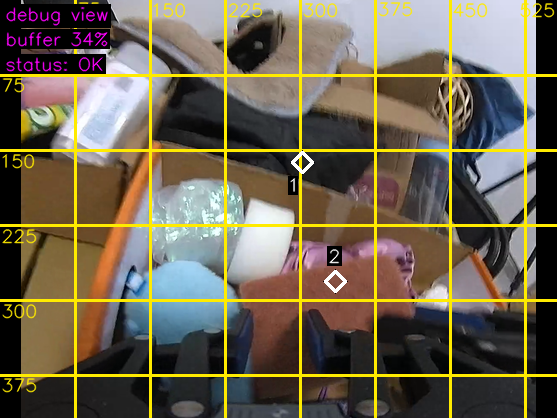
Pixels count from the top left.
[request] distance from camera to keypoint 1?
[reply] about 276 mm
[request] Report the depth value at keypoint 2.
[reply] about 173 mm
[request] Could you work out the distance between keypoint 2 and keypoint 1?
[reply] about 132 mm
